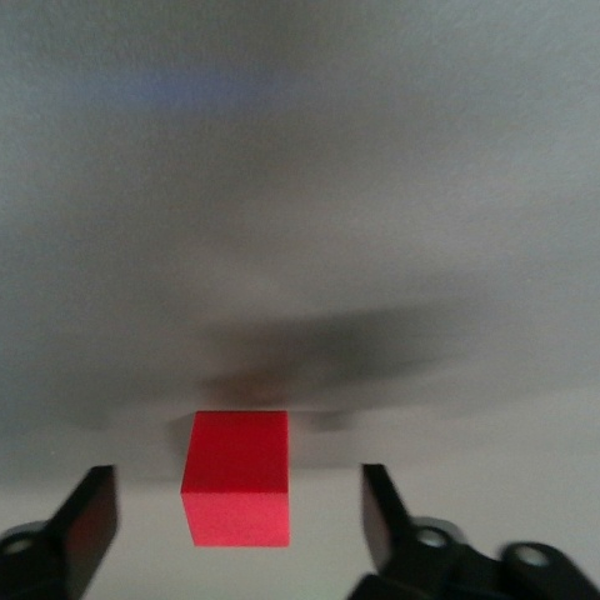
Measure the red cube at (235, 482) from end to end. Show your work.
Actual size ≈ 4.7 cm
Edges: (235, 411), (235, 545)
Apparent size = 545 - 411 = 134 px
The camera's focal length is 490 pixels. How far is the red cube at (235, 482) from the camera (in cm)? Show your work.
Distance from the camera = focal length × actual size / apparent size = 490 × 4.7 / 134 = 17.2 cm
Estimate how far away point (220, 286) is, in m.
0.152
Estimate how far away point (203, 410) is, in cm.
18.7
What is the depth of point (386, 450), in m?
0.198
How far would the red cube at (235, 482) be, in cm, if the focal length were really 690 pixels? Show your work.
Distance from the camera = focal length × actual size / apparent size = 690 × 4.7 / 134 = 24.2 cm
